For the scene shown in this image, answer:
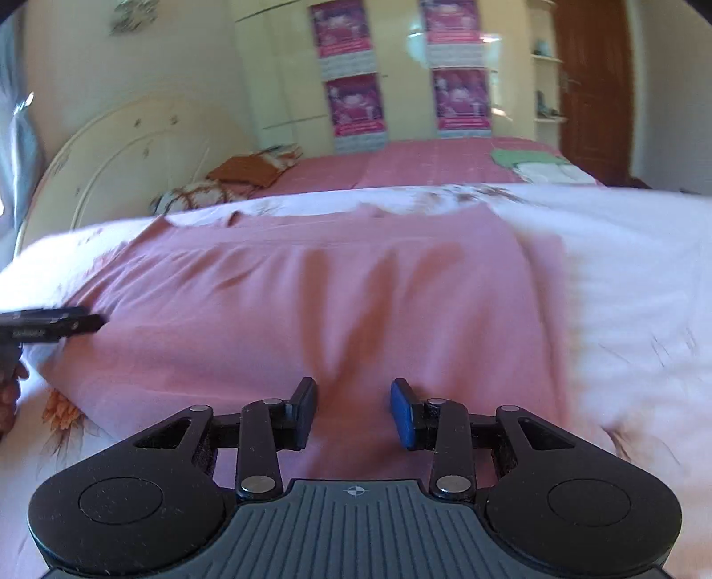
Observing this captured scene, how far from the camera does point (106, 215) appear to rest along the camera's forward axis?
1045 mm

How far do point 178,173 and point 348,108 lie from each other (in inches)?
49.16

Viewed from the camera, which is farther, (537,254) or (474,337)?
(537,254)

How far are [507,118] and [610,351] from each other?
7.677 feet

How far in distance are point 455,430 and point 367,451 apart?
0.046 meters

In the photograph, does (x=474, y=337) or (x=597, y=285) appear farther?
(x=597, y=285)

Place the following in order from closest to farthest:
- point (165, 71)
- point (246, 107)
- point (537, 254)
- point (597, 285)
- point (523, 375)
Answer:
point (523, 375) < point (597, 285) < point (537, 254) < point (165, 71) < point (246, 107)

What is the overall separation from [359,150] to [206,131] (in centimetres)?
107.8

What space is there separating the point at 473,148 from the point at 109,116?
1.676m

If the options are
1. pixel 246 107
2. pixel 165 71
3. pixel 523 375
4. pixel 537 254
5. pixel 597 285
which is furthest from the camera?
pixel 246 107

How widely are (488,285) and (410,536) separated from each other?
0.132 meters

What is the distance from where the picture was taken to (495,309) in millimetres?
145

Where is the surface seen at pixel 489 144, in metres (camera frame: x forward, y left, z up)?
(1.402, -0.649, 0.816)

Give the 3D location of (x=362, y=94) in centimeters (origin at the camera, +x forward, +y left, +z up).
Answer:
(191.6, -2.5, 147.0)

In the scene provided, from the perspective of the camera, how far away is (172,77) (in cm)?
127.9

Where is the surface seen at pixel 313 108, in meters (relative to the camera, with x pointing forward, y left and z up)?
(2.022, 0.317, 1.422)

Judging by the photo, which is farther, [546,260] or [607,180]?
[607,180]

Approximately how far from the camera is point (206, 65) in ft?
4.921

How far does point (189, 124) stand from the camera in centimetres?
144.0

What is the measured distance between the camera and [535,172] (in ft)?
3.306

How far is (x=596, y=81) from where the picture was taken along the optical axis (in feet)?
5.568

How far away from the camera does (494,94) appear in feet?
5.730

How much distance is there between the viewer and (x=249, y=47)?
1.728 m
